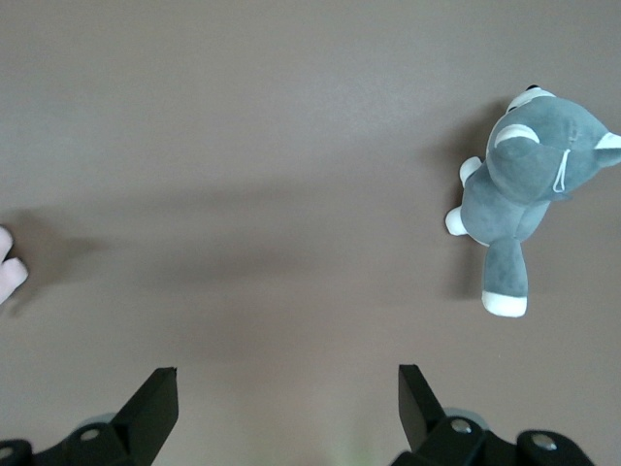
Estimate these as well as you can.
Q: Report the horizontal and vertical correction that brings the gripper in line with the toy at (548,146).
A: Right: 252 mm and up: 124 mm.
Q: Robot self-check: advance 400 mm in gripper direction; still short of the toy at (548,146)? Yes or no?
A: No.
